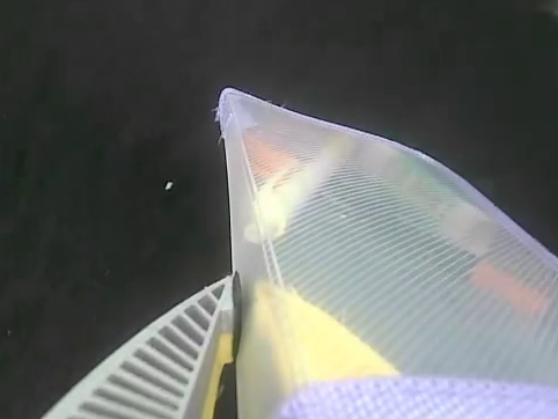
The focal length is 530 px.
Q: Estimate the distance from the camera to the pouch at pixel (x=425, y=273). Answer in a sentence.
A: I'd say 19.3 cm.
Q: Who is nearer to the camera, the spot at pixel (x=280, y=44) or the spot at pixel (x=228, y=344)? Answer in a sentence.
A: That's the spot at pixel (x=228, y=344).
Q: how far away is the spot at pixel (x=288, y=338) from the camera in this shot
Tell me briefly.
A: About 10.8 cm from the camera.
Q: Depth reading at the spot at pixel (x=51, y=98)? Answer in a sentence.
A: The spot at pixel (x=51, y=98) sits about 29.2 cm away.
Q: Tell me how far into the scene the spot at pixel (x=520, y=38) sits, measured from the camera. Answer in a sentence.
A: That's 33.2 cm.
Q: Which has the lower depth value, the spot at pixel (x=412, y=418) or the spot at pixel (x=295, y=168)? Answer in a sentence.
A: The nearer one is the spot at pixel (x=412, y=418).
Q: Give an estimate of the distance between the spot at pixel (x=520, y=38) and the pouch at pixel (x=425, y=273). Tell me briefly.
A: Looks like 21.6 cm.
